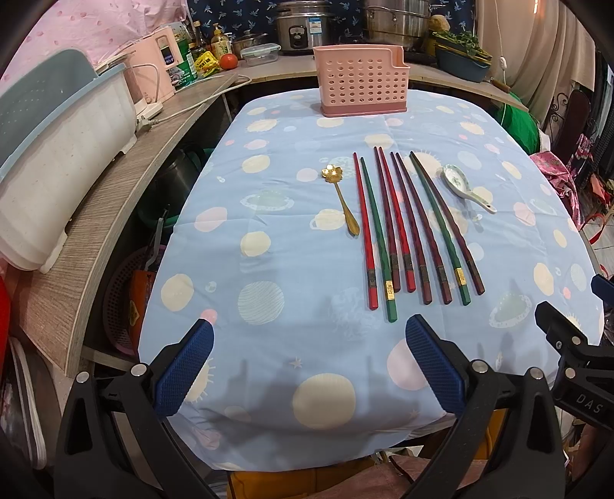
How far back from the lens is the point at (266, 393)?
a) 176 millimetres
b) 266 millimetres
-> a) 176 millimetres
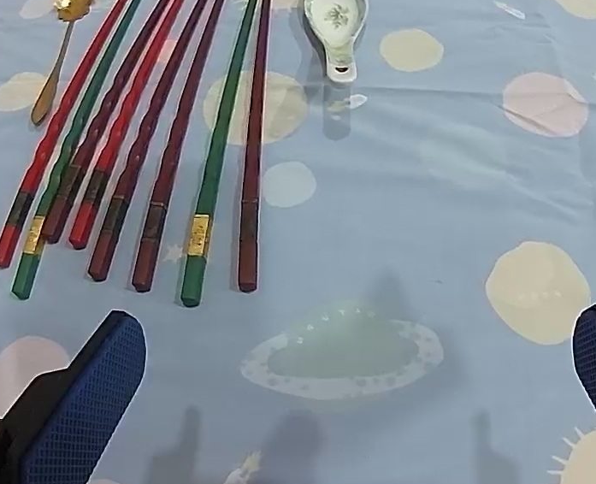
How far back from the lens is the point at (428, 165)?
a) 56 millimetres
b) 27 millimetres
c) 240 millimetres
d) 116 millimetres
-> c) 240 millimetres
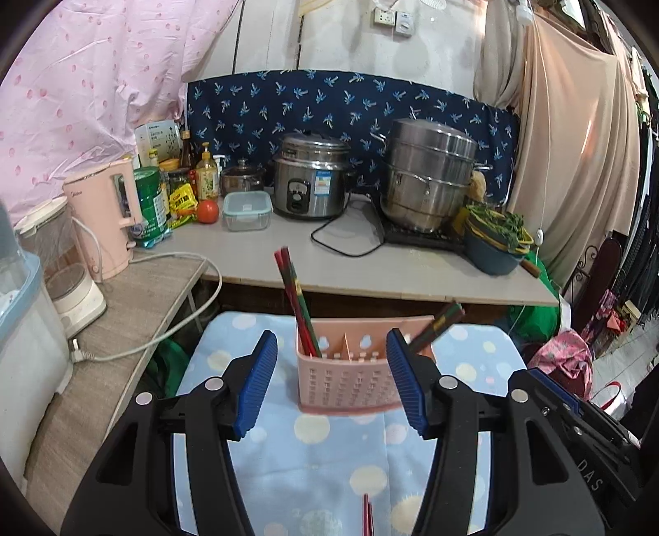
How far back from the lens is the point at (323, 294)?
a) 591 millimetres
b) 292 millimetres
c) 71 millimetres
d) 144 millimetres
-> a) 591 millimetres
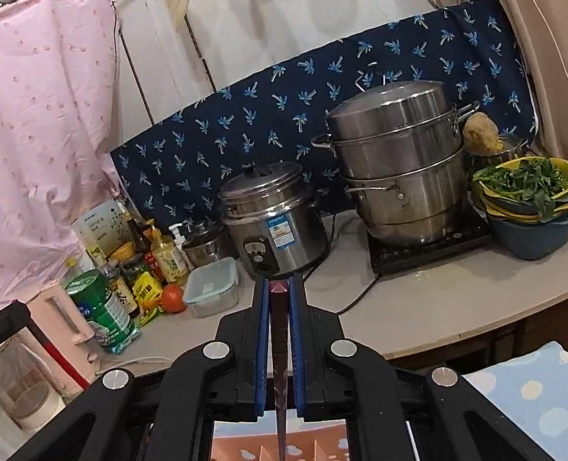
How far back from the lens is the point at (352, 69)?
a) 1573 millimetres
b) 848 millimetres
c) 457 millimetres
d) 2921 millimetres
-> b) 848 millimetres
